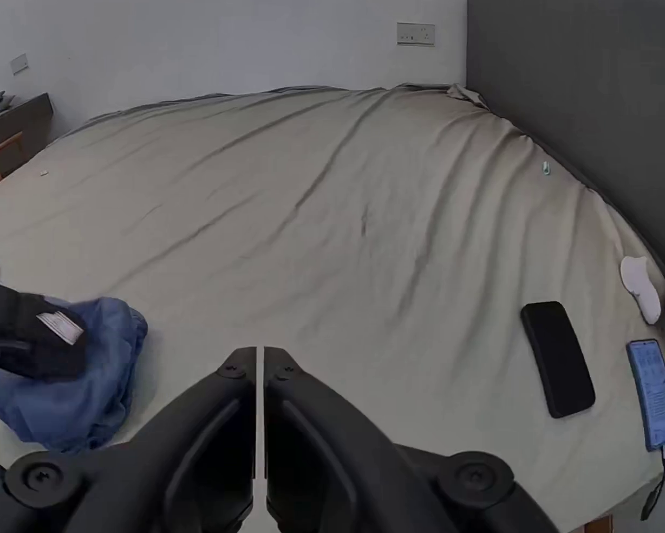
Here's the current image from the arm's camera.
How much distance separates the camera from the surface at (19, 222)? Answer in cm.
~47.8 cm
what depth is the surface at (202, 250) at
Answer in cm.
~43.6 cm
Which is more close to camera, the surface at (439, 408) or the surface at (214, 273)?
the surface at (439, 408)
